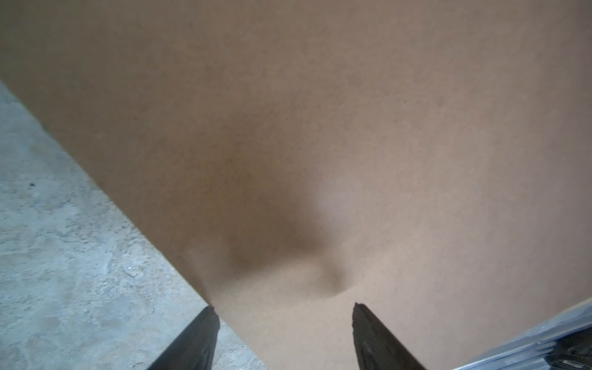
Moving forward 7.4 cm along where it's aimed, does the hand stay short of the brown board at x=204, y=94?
no
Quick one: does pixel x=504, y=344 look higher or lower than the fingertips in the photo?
lower
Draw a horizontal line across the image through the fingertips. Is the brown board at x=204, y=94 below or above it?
above
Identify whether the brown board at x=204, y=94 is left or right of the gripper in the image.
left
